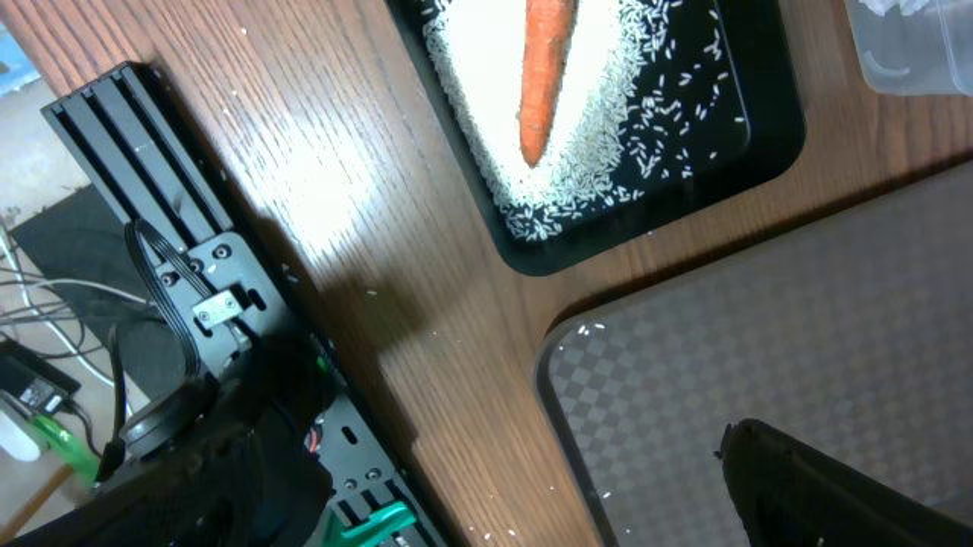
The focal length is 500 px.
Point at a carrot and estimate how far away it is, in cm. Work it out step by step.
Location: (535, 113)
Edge pixels: (522, 81), (560, 84)
Span in the image = sqrt((560 - 522)^2 + (84 - 81)^2) = 38 px
Physical span: about 2.2 cm
Distance = focal length * physical span / span in the image = 500 * 2.2 / 38 = 28.9 cm
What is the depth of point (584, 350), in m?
0.354
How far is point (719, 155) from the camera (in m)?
0.314
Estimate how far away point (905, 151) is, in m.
0.321
